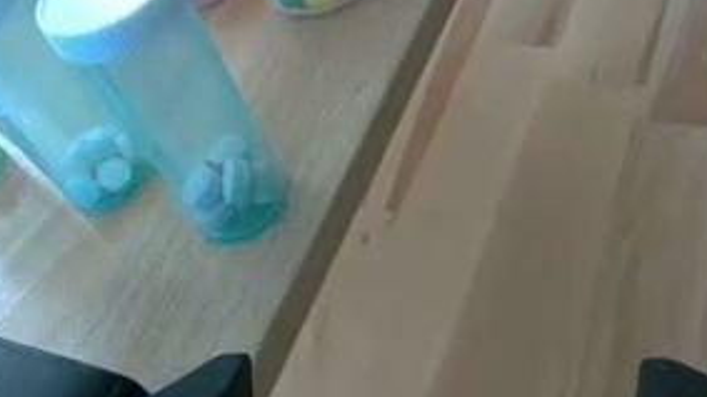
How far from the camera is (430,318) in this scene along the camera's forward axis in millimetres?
326

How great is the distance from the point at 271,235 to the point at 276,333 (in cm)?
2.4

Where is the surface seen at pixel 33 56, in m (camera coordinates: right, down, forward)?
(-0.065, -0.029, 0.169)

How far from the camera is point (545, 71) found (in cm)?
39.5

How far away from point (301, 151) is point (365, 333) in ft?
0.508

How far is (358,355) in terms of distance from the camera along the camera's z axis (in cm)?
32.5

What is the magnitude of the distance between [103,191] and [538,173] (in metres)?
0.213

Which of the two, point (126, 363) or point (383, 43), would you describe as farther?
point (383, 43)

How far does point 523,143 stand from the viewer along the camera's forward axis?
370 millimetres

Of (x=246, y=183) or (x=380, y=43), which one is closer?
(x=246, y=183)

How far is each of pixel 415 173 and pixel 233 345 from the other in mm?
226

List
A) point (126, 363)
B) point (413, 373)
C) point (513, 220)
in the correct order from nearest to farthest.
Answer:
point (126, 363), point (413, 373), point (513, 220)

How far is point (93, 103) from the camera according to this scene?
0.186 meters

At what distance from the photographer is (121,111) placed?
0.499ft

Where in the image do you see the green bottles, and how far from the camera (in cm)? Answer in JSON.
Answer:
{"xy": [88, 56], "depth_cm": 13.9}

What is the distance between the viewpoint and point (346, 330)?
0.335m

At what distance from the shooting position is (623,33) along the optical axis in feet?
1.297

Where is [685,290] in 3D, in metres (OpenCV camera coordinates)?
(0.126, 0.035, 0.300)
